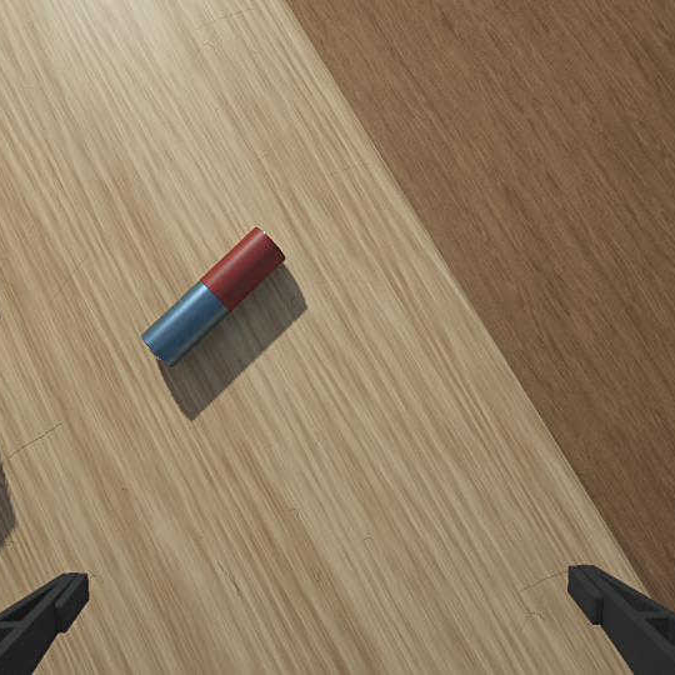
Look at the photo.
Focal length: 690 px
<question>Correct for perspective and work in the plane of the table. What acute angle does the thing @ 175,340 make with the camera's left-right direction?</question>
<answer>Around 45 deg</answer>
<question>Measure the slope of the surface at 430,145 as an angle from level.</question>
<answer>Around 0 deg</answer>
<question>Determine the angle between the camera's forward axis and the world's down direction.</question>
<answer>Around 11 deg</answer>
